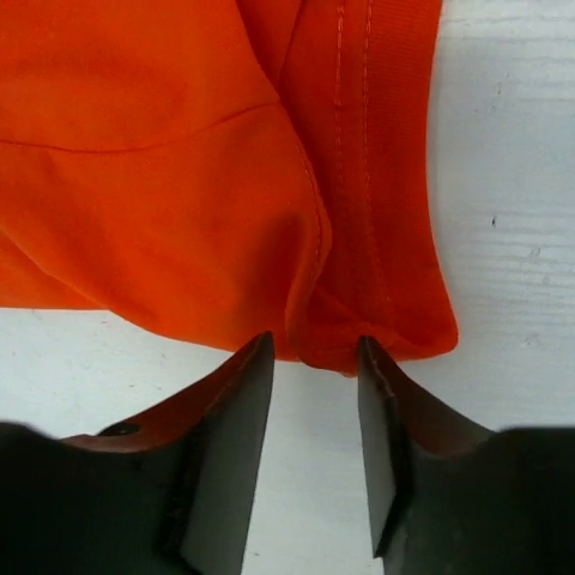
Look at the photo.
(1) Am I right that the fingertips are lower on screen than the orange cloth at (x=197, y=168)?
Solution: Yes.
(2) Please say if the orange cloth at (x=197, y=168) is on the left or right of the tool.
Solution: Left, that's it.
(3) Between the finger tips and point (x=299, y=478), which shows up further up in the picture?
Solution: In the picture, the finger tips appear further up.
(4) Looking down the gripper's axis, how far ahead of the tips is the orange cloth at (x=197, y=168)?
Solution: That'd be 0.041 m.
